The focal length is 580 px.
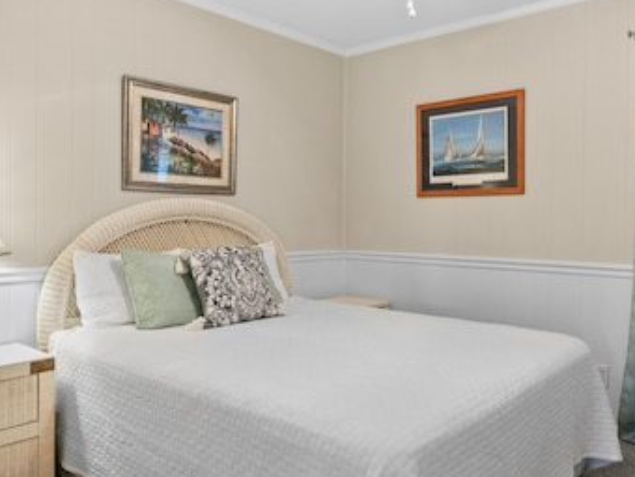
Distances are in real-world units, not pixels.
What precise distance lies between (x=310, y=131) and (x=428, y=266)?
52.2 inches

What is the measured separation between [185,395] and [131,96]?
1950 mm

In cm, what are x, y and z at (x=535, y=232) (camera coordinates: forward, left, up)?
(347, -136, 4)

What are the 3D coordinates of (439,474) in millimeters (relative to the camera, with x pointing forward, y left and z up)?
(1583, -338, -637)

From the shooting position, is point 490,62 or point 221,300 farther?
point 490,62

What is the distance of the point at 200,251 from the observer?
3122mm

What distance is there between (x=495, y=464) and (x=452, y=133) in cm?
253

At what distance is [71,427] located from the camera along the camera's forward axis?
265cm

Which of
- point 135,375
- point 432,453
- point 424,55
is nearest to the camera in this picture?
point 432,453

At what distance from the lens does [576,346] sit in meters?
2.41

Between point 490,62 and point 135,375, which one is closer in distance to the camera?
point 135,375

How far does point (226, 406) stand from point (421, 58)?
2997 mm

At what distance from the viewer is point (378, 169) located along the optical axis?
4376 millimetres

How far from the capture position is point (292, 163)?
4.23 meters

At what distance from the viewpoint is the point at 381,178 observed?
435 centimetres

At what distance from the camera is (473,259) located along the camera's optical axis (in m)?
3.79

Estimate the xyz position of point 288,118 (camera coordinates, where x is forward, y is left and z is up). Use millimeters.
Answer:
(4184, 193, 862)

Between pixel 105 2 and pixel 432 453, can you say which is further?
pixel 105 2

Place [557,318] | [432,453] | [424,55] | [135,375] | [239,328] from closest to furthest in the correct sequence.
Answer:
1. [432,453]
2. [135,375]
3. [239,328]
4. [557,318]
5. [424,55]

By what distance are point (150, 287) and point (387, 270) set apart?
6.33 feet

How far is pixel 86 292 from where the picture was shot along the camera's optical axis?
2.95 m

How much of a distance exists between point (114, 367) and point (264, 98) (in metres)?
2.22

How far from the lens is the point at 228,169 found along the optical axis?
3828mm
